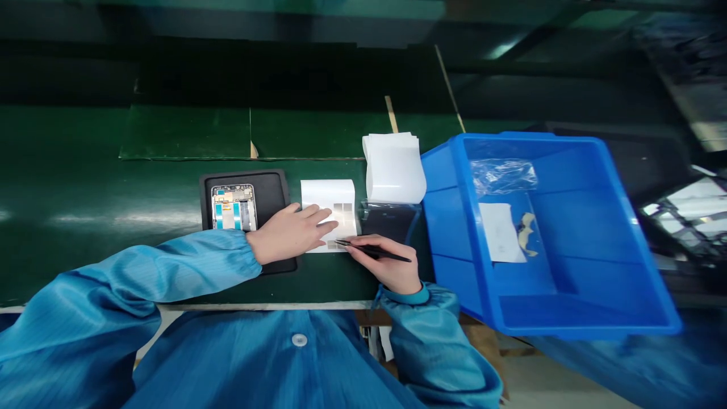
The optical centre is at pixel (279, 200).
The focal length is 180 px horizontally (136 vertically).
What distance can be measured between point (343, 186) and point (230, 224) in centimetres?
23.0

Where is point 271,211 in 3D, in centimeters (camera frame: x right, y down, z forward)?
(-1.4, 2.6, 32.1)

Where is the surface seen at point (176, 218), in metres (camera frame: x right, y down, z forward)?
(-0.190, 0.043, 0.331)

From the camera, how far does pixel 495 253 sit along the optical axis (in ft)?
1.07

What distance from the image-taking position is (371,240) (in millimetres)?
280

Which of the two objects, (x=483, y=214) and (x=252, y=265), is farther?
(x=483, y=214)

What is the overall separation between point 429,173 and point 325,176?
0.19m

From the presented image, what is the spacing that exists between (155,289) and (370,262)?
0.29m

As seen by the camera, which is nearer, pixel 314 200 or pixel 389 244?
pixel 389 244

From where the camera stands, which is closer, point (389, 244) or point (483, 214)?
point (389, 244)

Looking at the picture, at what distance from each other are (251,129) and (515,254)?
585 mm

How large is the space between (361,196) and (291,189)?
138mm

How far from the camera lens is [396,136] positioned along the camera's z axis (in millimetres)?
352

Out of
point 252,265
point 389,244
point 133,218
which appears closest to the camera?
point 252,265

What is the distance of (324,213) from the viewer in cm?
29.8

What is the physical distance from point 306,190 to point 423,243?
26.6 cm

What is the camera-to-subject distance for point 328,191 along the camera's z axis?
34.4cm

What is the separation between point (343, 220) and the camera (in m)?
0.34

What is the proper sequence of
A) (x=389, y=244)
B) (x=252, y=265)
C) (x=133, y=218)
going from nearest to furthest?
(x=252, y=265), (x=389, y=244), (x=133, y=218)

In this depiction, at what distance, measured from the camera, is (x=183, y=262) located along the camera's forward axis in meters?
0.20

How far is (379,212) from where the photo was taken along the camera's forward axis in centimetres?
32.3

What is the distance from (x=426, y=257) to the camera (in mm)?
344

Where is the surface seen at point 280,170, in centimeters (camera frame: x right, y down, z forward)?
(0.3, -7.3, 33.5)
